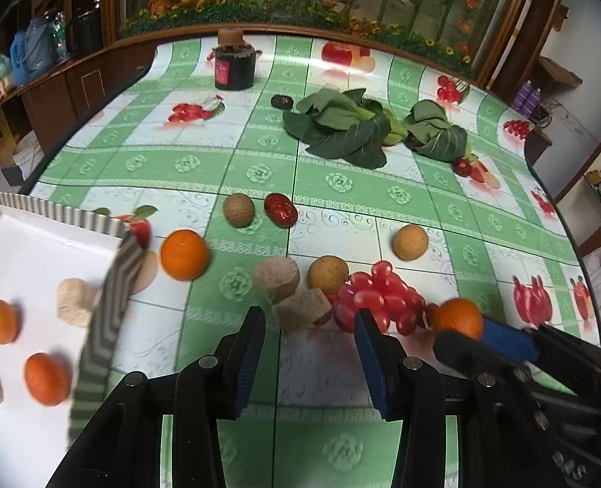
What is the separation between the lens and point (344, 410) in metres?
0.122

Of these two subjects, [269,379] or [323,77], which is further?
[323,77]

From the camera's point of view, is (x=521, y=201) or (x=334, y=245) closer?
(x=334, y=245)

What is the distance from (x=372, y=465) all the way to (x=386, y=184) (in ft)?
0.748

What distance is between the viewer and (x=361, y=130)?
23.6 cm

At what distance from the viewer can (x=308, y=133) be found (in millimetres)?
245

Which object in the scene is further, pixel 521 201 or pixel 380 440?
pixel 521 201

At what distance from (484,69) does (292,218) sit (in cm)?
141.1

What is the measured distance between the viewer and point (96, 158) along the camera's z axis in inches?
8.00

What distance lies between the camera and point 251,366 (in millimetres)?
87

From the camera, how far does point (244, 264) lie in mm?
165

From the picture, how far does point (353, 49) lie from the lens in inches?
13.01

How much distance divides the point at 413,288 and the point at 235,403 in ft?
0.486

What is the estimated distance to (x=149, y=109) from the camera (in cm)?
26.3

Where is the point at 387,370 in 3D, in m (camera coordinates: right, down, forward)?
(0.029, 0.041, 0.074)

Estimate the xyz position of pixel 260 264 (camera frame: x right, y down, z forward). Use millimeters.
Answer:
(-23, 12, 148)

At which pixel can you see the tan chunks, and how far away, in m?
[301,309], 0.127 m

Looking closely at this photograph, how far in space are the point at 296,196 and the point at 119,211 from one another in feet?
0.488

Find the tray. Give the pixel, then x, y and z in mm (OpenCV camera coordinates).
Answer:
(102,314), at (-105, 36, 102)
